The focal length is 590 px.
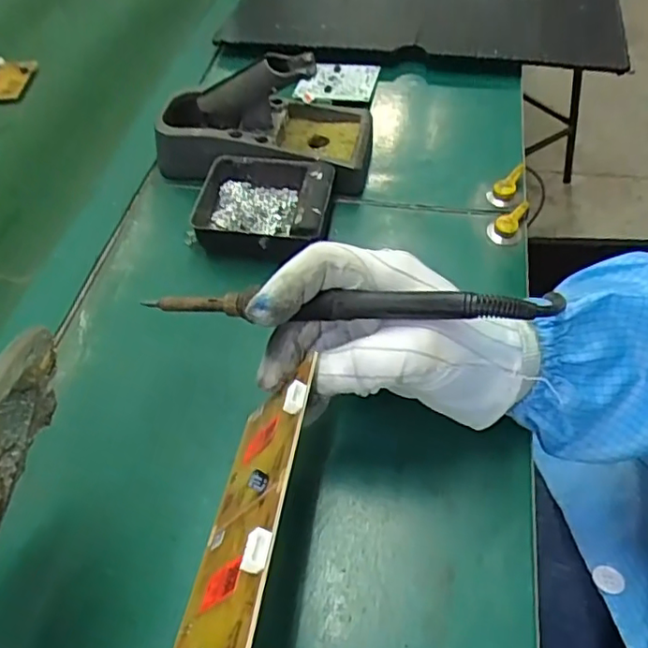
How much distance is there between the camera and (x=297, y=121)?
1.600 feet

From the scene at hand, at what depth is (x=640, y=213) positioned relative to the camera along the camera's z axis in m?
1.415

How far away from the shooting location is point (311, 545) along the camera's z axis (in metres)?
0.300

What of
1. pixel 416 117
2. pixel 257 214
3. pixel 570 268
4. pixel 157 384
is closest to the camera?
pixel 157 384

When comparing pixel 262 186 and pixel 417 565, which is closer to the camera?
pixel 417 565

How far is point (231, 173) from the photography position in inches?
18.11

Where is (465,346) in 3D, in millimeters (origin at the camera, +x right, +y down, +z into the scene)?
(66, 10, 272)

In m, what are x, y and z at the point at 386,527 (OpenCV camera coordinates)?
(0.032, 0.106, 0.304)

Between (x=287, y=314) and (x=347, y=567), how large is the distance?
132 mm

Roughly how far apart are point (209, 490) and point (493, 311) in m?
0.178

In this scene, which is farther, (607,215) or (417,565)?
(607,215)

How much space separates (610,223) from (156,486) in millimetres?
1409

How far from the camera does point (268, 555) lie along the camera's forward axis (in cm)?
20.0

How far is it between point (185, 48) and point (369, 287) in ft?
1.451

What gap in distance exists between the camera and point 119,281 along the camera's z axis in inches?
16.51

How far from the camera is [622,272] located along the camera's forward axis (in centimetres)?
34.5

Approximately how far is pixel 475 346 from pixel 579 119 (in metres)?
1.374

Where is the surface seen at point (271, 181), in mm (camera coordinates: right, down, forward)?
(-41, -112, 459)

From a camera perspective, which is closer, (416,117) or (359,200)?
(359,200)

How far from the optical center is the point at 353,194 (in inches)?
18.08

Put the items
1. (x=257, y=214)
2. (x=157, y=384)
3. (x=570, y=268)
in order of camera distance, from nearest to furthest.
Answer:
(x=157, y=384), (x=257, y=214), (x=570, y=268)

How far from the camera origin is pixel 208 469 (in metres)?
0.327

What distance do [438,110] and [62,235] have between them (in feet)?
1.174
